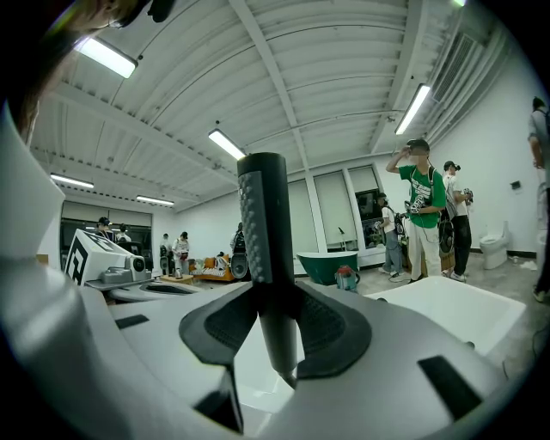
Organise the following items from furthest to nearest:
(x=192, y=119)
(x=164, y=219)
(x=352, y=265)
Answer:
(x=164, y=219) → (x=352, y=265) → (x=192, y=119)

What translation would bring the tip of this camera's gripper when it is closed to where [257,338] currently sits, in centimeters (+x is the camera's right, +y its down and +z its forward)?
(-11.4, 72.5, 55.5)

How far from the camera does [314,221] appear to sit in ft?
10.45

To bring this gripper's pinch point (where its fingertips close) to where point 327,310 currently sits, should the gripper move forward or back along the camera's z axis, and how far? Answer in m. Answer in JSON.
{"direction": "back", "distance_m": 0.045}

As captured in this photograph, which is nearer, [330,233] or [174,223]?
[330,233]

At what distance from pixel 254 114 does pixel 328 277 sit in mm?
3179

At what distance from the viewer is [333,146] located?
266.5 centimetres

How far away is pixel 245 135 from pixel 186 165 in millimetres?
1626

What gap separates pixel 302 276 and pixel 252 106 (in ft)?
11.96

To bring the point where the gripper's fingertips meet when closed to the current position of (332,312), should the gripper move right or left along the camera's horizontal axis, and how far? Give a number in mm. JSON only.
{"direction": "right", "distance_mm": 38}

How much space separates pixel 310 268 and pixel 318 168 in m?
2.55

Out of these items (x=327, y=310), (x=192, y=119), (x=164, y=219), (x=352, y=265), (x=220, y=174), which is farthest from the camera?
(x=164, y=219)

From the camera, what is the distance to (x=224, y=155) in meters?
2.55

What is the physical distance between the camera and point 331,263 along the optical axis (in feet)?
7.64

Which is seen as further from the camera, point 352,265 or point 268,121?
point 352,265

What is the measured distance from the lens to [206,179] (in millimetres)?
3333

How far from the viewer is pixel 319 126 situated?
6.730 ft

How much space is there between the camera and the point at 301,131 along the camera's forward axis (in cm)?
215.3

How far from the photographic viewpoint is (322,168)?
325.9 cm

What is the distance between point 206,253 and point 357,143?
5600 mm

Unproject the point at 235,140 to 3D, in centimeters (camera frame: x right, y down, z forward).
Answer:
(-75.6, -148.2, 216.7)

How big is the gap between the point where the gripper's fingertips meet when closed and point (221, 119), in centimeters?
237.2

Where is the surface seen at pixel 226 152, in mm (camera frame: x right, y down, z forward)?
(-1038, -1394, 2443)

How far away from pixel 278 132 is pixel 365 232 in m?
3.01

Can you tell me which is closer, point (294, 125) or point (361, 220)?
point (294, 125)

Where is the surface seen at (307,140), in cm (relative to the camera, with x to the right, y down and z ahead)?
(65.3, -164.2, 242.6)

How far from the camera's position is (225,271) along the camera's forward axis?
3148 millimetres
